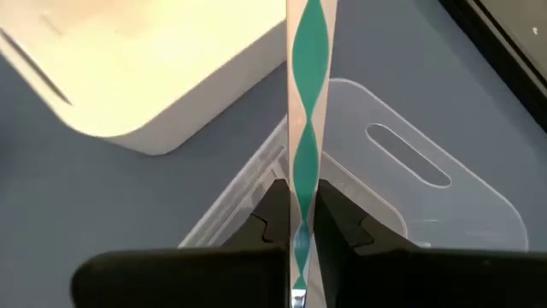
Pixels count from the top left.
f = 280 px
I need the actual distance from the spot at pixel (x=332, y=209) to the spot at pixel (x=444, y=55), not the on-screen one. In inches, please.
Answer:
10.2
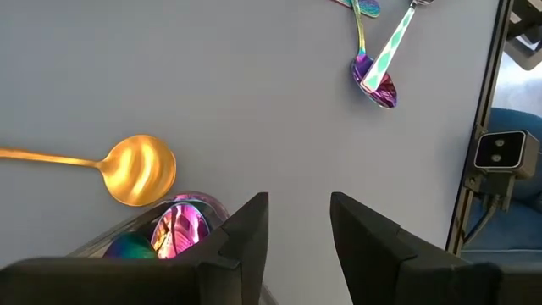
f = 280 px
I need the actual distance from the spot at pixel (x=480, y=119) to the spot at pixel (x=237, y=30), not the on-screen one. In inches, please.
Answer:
12.3
